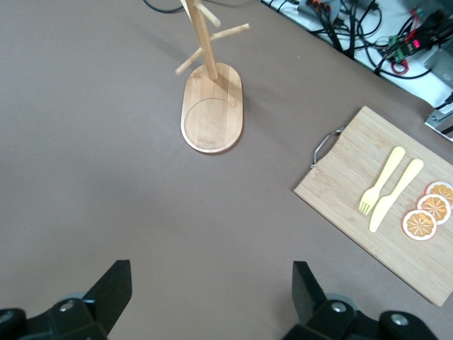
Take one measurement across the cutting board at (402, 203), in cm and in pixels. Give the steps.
True span ≈ 23.8 cm
Edges: (366, 250), (439, 157)
Span in the image = √((439 − 366)² + (250 − 157)²) = 118 px
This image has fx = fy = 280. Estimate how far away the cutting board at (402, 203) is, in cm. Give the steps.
Depth = focal length × true span ÷ span in the image = 280 × 23.8 ÷ 118 = 56.5 cm
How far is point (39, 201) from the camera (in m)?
0.613
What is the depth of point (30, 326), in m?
0.102
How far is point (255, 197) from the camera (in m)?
0.571
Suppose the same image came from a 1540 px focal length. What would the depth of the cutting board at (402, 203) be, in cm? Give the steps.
Depth = focal length × true span ÷ span in the image = 1540 × 23.8 ÷ 118 = 310.6 cm
